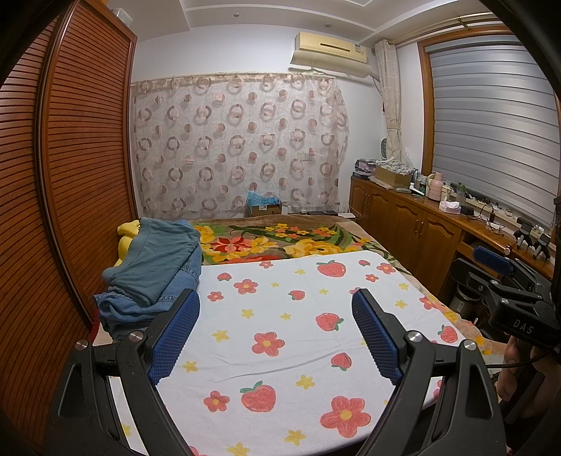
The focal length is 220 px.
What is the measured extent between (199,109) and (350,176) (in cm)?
175.5

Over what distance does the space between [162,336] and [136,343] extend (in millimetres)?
12

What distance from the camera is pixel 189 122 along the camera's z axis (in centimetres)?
178.1

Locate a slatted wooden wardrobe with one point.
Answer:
[70,175]

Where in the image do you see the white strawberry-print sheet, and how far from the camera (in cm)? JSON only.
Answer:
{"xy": [281, 350], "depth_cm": 32.0}

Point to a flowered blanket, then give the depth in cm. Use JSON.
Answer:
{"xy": [281, 242], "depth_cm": 129.1}

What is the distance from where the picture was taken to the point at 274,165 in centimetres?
210.6

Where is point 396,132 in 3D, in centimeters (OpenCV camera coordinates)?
(126.0, -106.3, 181.5)

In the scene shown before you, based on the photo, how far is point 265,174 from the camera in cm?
212.7

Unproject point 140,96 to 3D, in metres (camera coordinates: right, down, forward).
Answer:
(-1.353, -1.405, 1.545)

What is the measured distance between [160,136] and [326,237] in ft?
5.927

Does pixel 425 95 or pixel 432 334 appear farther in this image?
pixel 425 95

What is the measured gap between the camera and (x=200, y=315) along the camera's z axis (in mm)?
389

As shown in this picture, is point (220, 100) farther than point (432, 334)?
Yes

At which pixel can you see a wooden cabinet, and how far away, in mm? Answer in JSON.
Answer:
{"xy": [421, 224], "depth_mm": 1380}

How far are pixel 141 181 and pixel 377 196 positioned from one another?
7.810 feet

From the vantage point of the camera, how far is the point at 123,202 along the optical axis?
3.307ft

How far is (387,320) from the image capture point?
0.080m

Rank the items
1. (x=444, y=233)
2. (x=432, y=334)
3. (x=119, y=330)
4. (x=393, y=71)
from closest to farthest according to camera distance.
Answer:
(x=119, y=330)
(x=432, y=334)
(x=444, y=233)
(x=393, y=71)

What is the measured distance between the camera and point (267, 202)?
209.4cm

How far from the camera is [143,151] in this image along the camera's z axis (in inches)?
70.66
